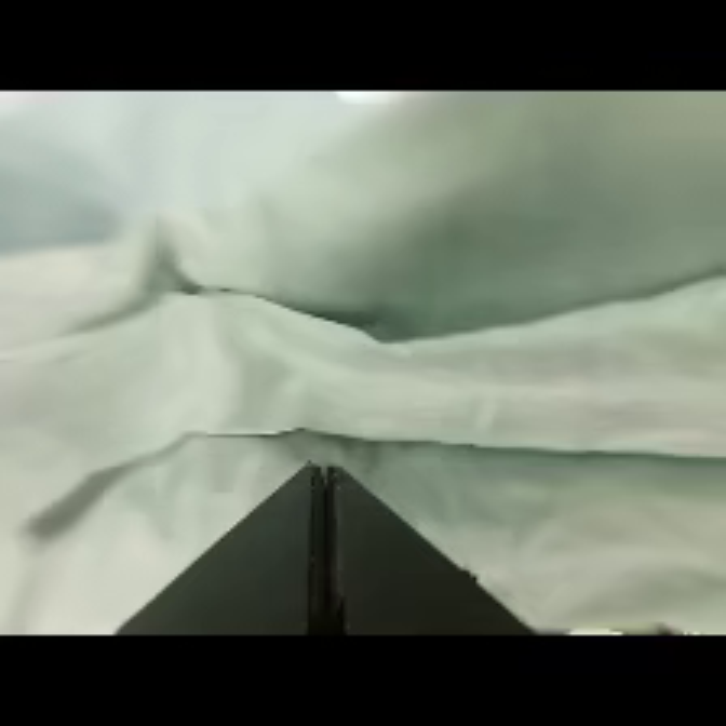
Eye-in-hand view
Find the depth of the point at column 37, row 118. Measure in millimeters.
roughly 234 mm
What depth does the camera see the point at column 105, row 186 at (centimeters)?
roughly 25.7 cm
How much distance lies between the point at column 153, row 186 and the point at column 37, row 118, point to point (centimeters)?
roughly 4.3 cm
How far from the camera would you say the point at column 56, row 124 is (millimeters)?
roughly 238 mm
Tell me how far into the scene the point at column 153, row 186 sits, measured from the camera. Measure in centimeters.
roughly 26.4 cm
